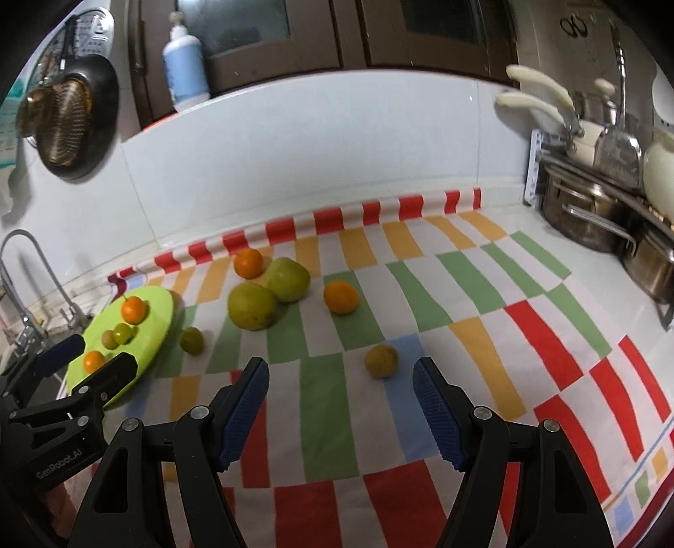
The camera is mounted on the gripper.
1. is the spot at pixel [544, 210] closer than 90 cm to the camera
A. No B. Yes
B
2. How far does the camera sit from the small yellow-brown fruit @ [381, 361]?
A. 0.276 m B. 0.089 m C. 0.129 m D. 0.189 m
D
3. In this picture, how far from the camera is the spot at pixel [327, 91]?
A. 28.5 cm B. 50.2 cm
A
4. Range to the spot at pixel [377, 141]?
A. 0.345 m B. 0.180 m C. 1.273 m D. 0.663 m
A
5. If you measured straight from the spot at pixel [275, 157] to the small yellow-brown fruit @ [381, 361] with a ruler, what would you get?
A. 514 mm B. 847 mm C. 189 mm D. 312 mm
D
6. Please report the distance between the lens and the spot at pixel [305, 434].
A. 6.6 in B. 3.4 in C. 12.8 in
A
